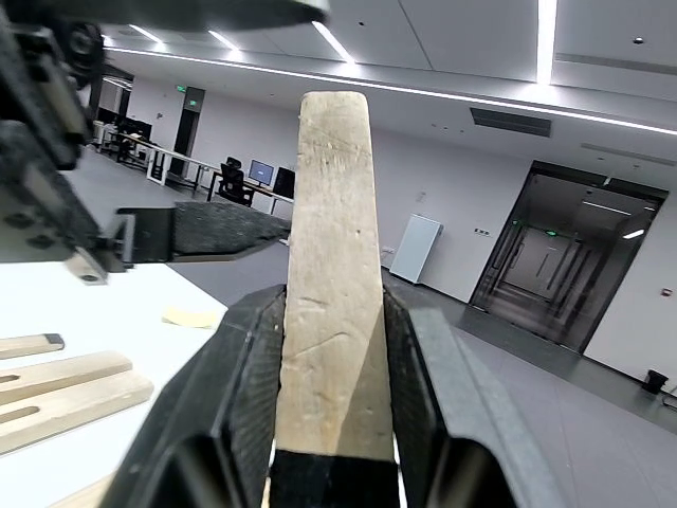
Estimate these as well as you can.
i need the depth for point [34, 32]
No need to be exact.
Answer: Looks like 11 cm.
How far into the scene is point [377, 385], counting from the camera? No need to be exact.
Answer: 8 cm or so.
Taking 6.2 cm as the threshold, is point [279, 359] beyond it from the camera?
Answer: yes
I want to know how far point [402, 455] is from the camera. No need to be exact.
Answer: It's about 7 cm away.
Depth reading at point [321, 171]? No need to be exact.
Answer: Point [321, 171] sits about 11 cm away.
